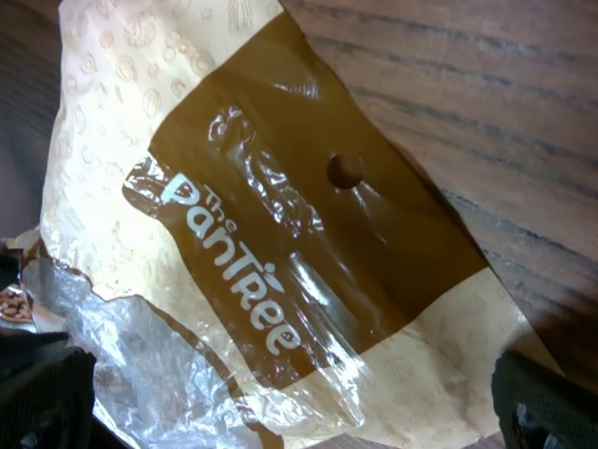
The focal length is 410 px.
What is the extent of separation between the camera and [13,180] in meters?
0.211

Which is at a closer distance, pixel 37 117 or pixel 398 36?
pixel 398 36

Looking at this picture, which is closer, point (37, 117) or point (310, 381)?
point (310, 381)

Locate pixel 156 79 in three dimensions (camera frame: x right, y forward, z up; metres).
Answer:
(-0.035, 0.100, 0.036)

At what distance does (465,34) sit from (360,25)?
20mm

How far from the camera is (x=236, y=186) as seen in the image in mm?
100

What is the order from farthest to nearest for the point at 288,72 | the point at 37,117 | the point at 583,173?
the point at 37,117, the point at 288,72, the point at 583,173

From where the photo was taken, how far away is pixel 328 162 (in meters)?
0.092

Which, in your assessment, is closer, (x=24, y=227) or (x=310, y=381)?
(x=310, y=381)

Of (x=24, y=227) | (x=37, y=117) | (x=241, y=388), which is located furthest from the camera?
(x=24, y=227)

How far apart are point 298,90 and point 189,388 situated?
0.325 feet

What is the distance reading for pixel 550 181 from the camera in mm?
72

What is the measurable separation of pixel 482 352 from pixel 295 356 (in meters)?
0.046

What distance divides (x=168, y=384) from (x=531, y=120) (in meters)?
0.130

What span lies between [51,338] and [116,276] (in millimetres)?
61

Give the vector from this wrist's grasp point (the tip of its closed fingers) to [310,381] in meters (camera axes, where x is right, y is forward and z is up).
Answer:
(0.002, 0.011, -0.007)

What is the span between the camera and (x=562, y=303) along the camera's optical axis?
0.081 meters

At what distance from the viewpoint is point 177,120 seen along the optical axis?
0.330 ft

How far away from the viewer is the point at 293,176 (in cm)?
9.4

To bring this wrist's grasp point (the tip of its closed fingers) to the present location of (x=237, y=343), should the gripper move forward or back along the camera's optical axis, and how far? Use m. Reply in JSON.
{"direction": "forward", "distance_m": 0.020}

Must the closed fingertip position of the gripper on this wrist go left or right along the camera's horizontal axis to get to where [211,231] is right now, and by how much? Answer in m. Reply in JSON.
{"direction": "left", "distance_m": 0.024}

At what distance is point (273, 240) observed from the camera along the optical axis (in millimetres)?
100

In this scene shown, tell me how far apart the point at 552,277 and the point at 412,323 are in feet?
0.102

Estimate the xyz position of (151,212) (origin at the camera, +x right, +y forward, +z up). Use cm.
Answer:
(-4.2, 11.5, 0.3)

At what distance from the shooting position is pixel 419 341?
3.75 inches

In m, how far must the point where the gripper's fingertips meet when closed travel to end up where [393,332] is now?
0.023

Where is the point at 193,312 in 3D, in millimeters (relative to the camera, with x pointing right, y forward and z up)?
(-31, 121, -26)
